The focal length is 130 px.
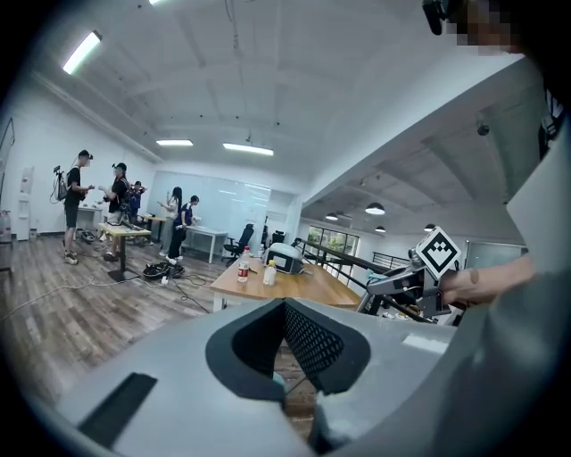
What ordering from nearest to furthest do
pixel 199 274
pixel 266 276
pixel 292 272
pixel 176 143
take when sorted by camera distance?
pixel 266 276
pixel 292 272
pixel 199 274
pixel 176 143

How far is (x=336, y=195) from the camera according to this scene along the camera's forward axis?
6.234 metres

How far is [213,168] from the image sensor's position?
397.7cm

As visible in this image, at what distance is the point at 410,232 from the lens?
537.8 cm

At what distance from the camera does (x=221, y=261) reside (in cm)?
337.1

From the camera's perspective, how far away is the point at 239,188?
161.38 inches

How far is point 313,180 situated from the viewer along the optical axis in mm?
3624

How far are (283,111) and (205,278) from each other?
3.923 metres

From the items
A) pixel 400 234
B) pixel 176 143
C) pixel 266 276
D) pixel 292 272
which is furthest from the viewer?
pixel 400 234

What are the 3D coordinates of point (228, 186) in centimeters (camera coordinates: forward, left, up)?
(405.3, 178.8, 137.6)

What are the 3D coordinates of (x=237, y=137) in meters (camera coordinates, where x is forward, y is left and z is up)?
(3.431, 1.386, 2.755)

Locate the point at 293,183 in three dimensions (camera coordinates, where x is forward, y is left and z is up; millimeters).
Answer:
(4260, -277, 1512)

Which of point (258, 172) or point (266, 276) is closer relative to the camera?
point (266, 276)

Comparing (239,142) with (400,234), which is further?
(400,234)

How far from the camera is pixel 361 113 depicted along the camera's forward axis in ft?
4.674

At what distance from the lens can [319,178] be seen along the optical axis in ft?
10.013

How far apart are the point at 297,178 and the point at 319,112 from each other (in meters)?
2.127

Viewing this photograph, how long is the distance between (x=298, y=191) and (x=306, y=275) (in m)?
3.487

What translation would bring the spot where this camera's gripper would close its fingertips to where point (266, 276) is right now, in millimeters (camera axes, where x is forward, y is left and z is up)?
(725, 125, -245)

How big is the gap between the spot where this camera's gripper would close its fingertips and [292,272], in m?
1.119

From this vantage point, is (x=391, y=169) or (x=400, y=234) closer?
(x=391, y=169)

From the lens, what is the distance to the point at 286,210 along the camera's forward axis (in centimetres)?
542.5

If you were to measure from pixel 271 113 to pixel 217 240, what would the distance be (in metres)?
3.808

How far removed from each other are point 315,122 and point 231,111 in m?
2.118

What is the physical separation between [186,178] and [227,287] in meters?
4.812

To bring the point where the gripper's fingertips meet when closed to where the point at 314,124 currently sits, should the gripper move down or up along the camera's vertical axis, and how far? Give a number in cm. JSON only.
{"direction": "up", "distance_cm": 261.1}

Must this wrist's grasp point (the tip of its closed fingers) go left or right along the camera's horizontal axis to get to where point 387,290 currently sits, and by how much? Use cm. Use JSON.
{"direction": "right", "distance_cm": 19.6}
